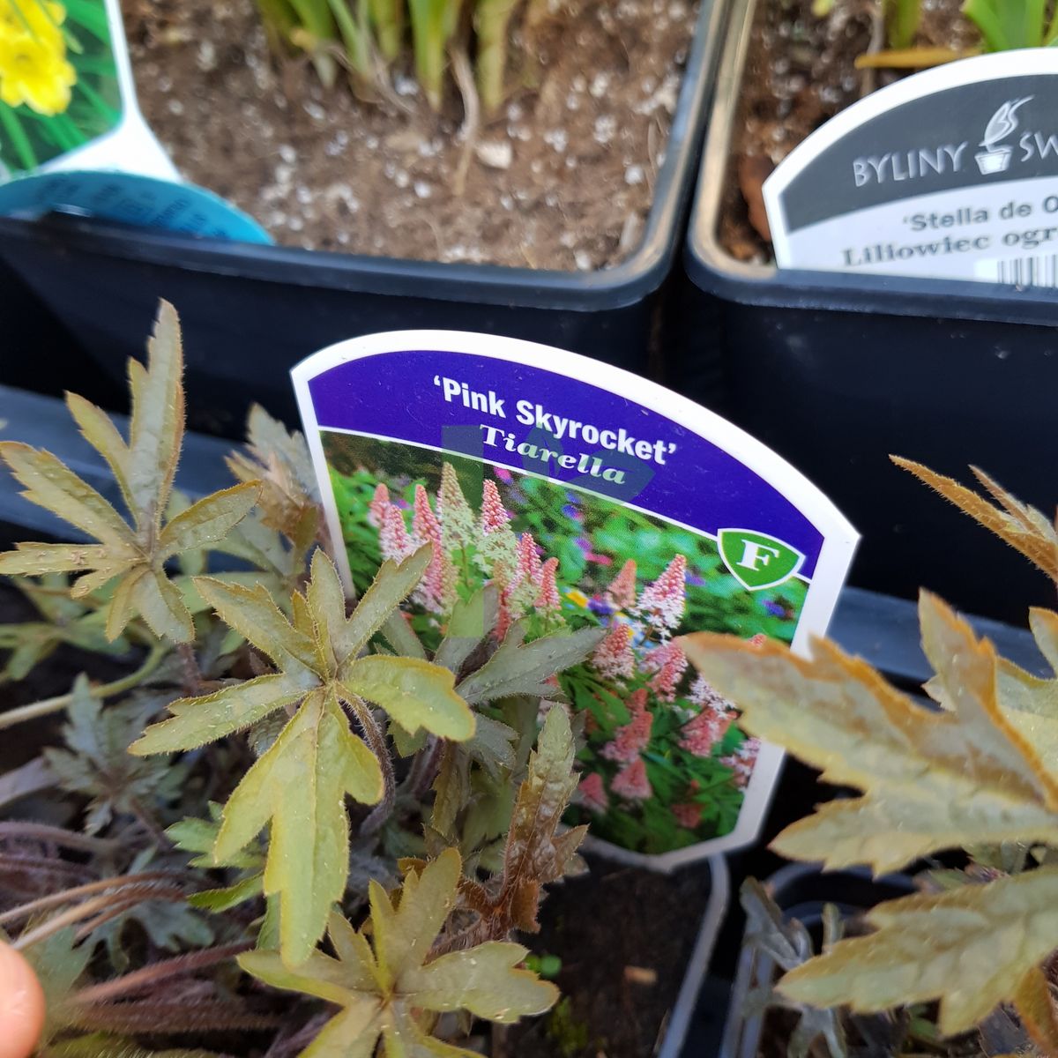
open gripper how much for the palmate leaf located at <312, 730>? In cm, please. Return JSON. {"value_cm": 5.3}
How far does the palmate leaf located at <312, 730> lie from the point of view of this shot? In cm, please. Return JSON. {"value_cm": 17.8}
